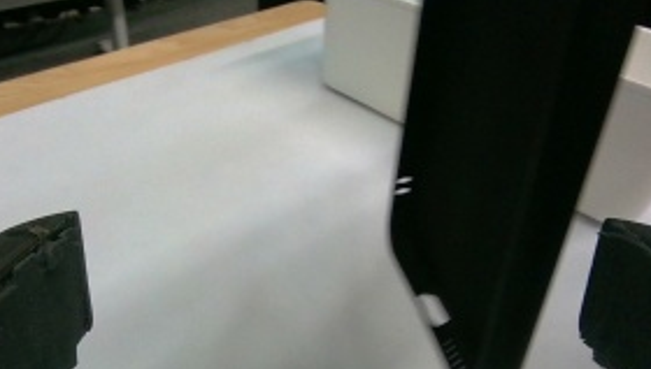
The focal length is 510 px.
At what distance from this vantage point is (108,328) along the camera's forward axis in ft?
0.754

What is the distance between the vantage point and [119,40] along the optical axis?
1.778 metres

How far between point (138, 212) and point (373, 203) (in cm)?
14.7

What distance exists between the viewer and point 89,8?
2076 millimetres

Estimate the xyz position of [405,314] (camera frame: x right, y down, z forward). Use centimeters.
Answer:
(4.1, 6.7, 26.0)

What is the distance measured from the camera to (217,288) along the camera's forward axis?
10.16 inches

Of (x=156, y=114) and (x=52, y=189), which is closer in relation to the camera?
(x=52, y=189)

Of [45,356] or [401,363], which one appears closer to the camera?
[45,356]

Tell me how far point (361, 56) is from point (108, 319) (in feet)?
0.890

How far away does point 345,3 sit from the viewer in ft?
1.286

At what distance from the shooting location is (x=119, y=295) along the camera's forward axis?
0.247 metres

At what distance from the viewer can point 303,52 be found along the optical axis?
1.683ft

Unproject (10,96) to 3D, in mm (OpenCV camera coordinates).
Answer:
(-277, -78, 427)

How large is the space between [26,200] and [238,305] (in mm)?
154

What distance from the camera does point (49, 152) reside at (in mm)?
335

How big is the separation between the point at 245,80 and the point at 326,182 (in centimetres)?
15.9

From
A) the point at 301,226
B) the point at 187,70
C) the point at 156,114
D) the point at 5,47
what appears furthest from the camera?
the point at 5,47
